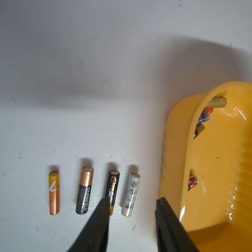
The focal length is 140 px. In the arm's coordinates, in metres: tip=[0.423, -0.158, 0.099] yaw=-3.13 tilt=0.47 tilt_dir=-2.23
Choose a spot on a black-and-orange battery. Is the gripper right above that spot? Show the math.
Black-and-orange battery: pixel (113, 187)
Where the gripper would land: (113, 159)
Gap right in the image ≈ -0.003 m
Gap up in the image ≈ -0.027 m
Image right, in the arm's axes = (cos(yaw), sin(yaw)) = (cos(-3.13), sin(-3.13)) = (-1.000, -0.012)
Image up, in the arm's axes = (-sin(yaw), cos(yaw)) = (0.012, -1.000)
Move = gap right × image right + gap up × image up = -0.003 × (-1.000, -0.012) + (-0.027) × (0.012, -1.000) = (0.003, 0.027) m
Target = tip + move = (0.423, -0.158) + (0.003, 0.027) = (0.426, -0.131) m
Distance to move = √(0.003² + 0.027²) = 0.027 m
Lined up (within 0.02 m)? 0.027 ≥ 0.02, so no
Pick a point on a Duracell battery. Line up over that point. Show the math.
Duracell battery: pixel (85, 191)
Where the gripper would land: (113, 159)
Gap right in the image ≈ -0.034 m
Gap up in the image ≈ -0.028 m
Image right, in the arm's axes = (cos(yaw), sin(yaw)) = (cos(-3.13), sin(-3.13)) = (-1.000, -0.012)
Image up, in the arm's axes = (-sin(yaw), cos(yaw)) = (0.012, -1.000)
Move = gap right × image right + gap up × image up = -0.034 × (-1.000, -0.012) + (-0.028) × (0.012, -1.000) = (0.034, 0.028) m
Target = tip + move = (0.423, -0.158) + (0.034, 0.028) = (0.457, -0.130) m
Distance to move = √(0.034² + 0.028²) = 0.044 m
Lined up before the move (within 0.02 m)? 0.044 ≥ 0.02, so no
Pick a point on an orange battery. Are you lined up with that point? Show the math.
Orange battery: pixel (54, 191)
Where the gripper would land: (113, 159)
Gap right in the image ≈ -0.065 m
Gap up in the image ≈ -0.024 m
Image right, in the arm's axes = (cos(yaw), sin(yaw)) = (cos(-3.13), sin(-3.13)) = (-1.000, -0.012)
Image up, in the arm's axes = (-sin(yaw), cos(yaw)) = (0.012, -1.000)
Move = gap right × image right + gap up × image up = -0.065 × (-1.000, -0.012) + (-0.024) × (0.012, -1.000) = (0.065, 0.025) m
Target = tip + move = (0.423, -0.158) + (0.065, 0.025) = (0.488, -0.133) m
Distance to move = √(0.065² + 0.025²) = 0.070 m
Lined up (within 0.02 m)? 0.070 ≥ 0.02, so no
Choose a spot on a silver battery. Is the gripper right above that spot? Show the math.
Silver battery: pixel (131, 194)
Where the gripper would land: (113, 159)
Gap right in the image ≈ 0.019 m
Gap up in the image ≈ -0.039 m
Image right, in the arm's axes = (cos(yaw), sin(yaw)) = (cos(-3.13), sin(-3.13)) = (-1.000, -0.012)
Image up, in the arm's axes = (-sin(yaw), cos(yaw)) = (0.012, -1.000)
Move = gap right × image right + gap up × image up = 0.019 × (-1.000, -0.012) + (-0.039) × (0.012, -1.000) = (-0.019, 0.039) m
Target = tip + move = (0.423, -0.158) + (-0.019, 0.039) = (0.404, -0.119) m
Distance to move = √((-0.019)² + 0.039²) = 0.043 m
Lined up (within 0.02 m)? 0.043 ≥ 0.02, so no
